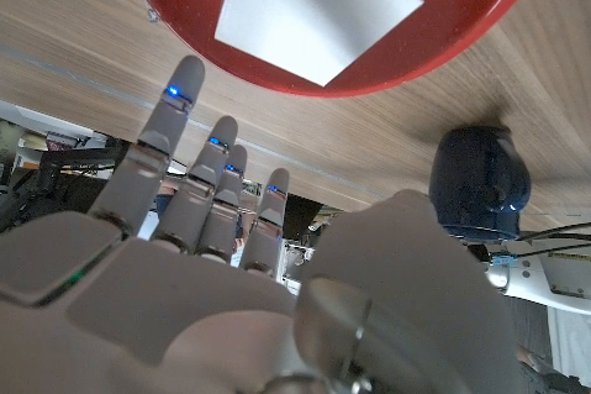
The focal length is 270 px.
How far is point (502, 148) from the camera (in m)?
0.263
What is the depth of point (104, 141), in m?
0.861
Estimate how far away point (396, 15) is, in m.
0.104
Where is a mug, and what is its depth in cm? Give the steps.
Position in the image: (479, 176)
Edge pixels: (480, 125), (480, 242)
Apparent size = 242 − 125 = 117 px
Actual size ≈ 11.9 cm
Distance from the camera = focal length × actual size / apparent size = 270 × 11.9 / 117 = 27.5 cm
